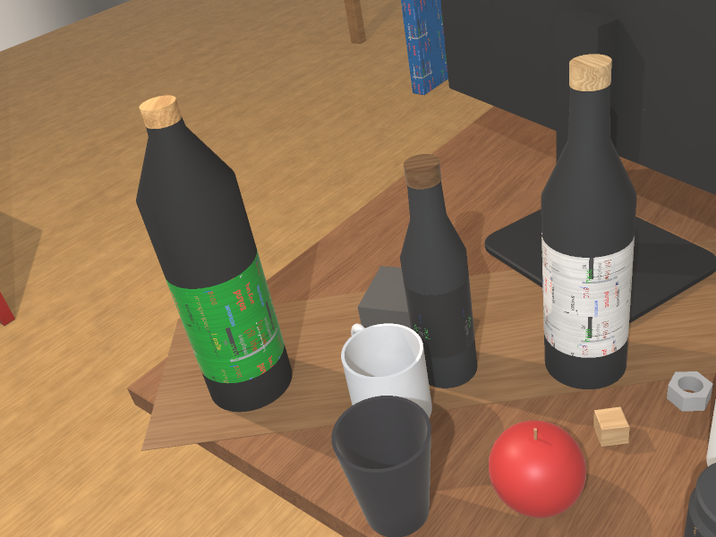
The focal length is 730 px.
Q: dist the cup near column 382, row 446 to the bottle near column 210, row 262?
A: 213 mm or so.
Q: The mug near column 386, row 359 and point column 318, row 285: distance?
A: Roughly 206 mm in a straight line.
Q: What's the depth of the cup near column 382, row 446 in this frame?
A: It's about 609 mm away.
